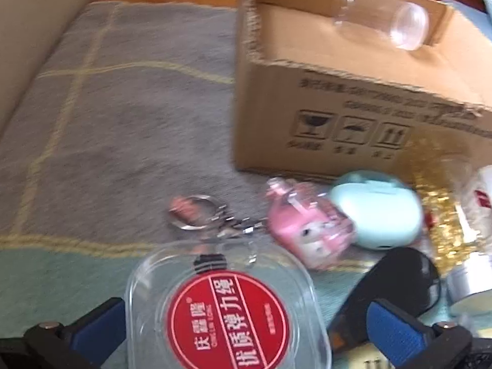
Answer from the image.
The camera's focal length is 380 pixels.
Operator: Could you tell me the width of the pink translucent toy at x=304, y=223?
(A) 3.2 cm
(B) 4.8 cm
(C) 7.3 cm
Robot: A
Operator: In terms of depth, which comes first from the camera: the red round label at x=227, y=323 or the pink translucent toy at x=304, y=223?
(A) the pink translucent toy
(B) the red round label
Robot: B
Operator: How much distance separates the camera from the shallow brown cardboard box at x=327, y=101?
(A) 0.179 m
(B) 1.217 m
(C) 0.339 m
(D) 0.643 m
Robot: A
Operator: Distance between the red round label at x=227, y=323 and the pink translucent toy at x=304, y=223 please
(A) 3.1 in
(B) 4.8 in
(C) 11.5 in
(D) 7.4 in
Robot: A
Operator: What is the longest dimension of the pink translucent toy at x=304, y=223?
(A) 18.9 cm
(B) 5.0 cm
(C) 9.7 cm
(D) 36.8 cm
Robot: B
